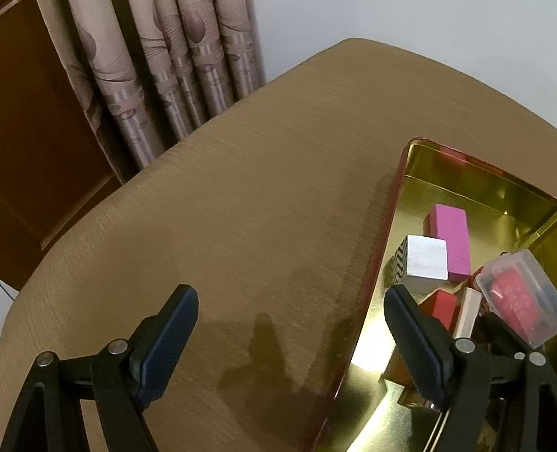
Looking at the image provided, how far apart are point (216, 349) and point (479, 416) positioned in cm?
17.2

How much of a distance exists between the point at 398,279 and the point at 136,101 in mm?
641

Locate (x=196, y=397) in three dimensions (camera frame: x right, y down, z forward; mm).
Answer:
(-57, 119, 164)

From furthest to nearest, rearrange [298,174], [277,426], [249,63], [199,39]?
1. [249,63]
2. [199,39]
3. [298,174]
4. [277,426]

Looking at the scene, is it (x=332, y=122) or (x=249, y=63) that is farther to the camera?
(x=249, y=63)

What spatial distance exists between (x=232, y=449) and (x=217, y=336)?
84mm

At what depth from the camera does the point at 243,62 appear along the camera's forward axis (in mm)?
659

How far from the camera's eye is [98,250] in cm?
22.9

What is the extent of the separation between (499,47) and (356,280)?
49.2 centimetres

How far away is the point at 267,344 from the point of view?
183mm

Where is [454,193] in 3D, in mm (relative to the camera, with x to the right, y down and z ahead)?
(162, -28, 223)

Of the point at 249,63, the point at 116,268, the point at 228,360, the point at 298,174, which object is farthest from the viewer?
the point at 249,63

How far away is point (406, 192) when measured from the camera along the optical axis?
0.228m

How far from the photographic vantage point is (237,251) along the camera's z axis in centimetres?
22.5

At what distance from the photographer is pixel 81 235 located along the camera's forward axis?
0.239 m

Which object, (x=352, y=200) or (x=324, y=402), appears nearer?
(x=324, y=402)

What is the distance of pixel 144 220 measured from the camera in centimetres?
24.6

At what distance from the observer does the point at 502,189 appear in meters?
0.189

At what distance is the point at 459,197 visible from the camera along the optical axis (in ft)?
0.723

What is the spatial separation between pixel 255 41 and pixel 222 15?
0.448ft

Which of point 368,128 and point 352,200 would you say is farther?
point 368,128

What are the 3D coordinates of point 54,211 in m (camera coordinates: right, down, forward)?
(-0.537, -0.026, 0.522)

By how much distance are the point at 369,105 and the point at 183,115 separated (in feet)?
1.728
